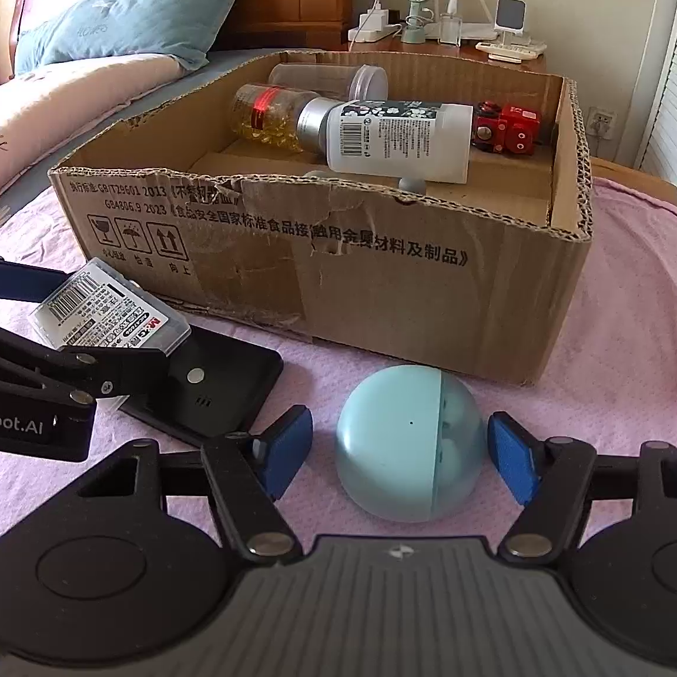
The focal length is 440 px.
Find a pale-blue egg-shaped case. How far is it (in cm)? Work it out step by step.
Location: (410, 442)
Opposite edges: (335, 444), (486, 444)
Span in the image = 486 - 335 = 151 px
Physical span ≈ 4.8 cm
Distance = focal length · physical span / span in the image = 440 · 4.8 / 151 = 14.0 cm
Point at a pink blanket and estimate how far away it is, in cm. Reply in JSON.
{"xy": [651, 325], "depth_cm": 20.6}
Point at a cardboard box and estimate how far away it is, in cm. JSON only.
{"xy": [357, 278], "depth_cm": 15.5}
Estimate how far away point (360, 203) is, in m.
0.13
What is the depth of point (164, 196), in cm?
15.4
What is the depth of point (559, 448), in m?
0.09
